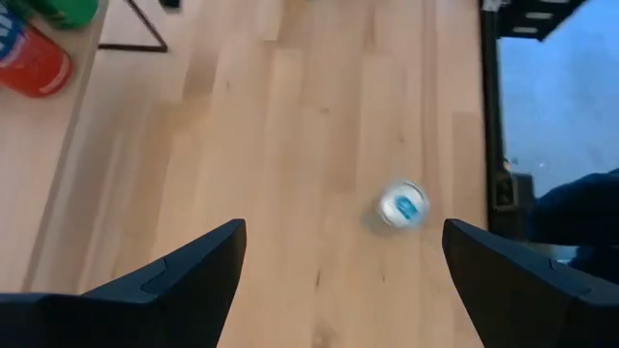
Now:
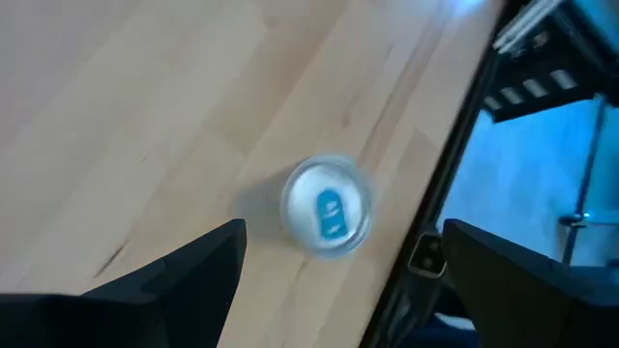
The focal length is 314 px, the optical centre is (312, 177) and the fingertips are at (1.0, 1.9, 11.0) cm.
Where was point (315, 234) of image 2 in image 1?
[406, 220]
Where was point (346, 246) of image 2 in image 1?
[421, 218]
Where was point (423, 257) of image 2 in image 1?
[500, 196]
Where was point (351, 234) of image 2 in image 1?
[421, 212]
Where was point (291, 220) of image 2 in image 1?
[391, 220]
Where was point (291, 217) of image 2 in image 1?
[390, 218]
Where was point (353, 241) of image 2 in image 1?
[423, 214]
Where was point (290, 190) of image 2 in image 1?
[382, 206]
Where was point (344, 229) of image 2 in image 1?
[416, 211]
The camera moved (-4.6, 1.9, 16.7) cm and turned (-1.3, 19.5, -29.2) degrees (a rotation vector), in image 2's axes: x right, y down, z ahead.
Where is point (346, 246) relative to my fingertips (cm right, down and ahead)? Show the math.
In image 1: (421, 218)
Lens distortion: small
With the camera's turn undone = (421, 218) rotated by (1.3, -19.5, 29.2) degrees = (284, 229)
Parallax in x = 284 - 346 = -62 px
Pixels from centre = 284 - 312 = -28 px
Depth = (focal length · move right - pixels from centre · move ahead) / parallax = (314 · (-4.6) - (-28) · 16.7) / (-62) = (-1444.4 - (-467.6)) / (-62) = -976.8 / (-62) = 15.8 cm
Right of the camera = (x - centre x) · depth / focal length = (346 - 312) · 15.8 / 314 = 1.7 cm
Down from the camera = (y - centre y) · depth / focal length = (246 - 177) · 15.8 / 314 = 3.5 cm
Offset = (right, down, depth) - fingertips = (1.7, 3.5, 15.8) - (1.0, 1.9, 11.0) = (0.7, 1.6, 4.8) cm
Between the fingers? no
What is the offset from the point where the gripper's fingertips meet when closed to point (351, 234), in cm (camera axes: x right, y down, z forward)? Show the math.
In image 1: (421, 212)
Lens distortion: small
With the camera's turn undone = (421, 212) rotated by (1.3, -19.5, 29.2) degrees = (287, 224)
Parallax in x = 287 - 351 = -64 px
Pixels from centre = 287 - 312 = -25 px
Depth = (focal length · move right - pixels from centre · move ahead) / parallax = (314 · (-4.6) - (-25) · 16.7) / (-64) = (-1444.4 - (-417.5)) / (-64) = -1026.9 / (-64) = 16.0 cm
Right of the camera = (x - centre x) · depth / focal length = (351 - 312) · 16.0 / 314 = 2.0 cm
Down from the camera = (y - centre y) · depth / focal length = (234 - 177) · 16.0 / 314 = 2.9 cm
Offset = (right, down, depth) - fingertips = (2.0, 2.9, 16.0) - (1.0, 1.9, 11.0) = (1.0, 1.0, 5.0) cm
Between the fingers? no
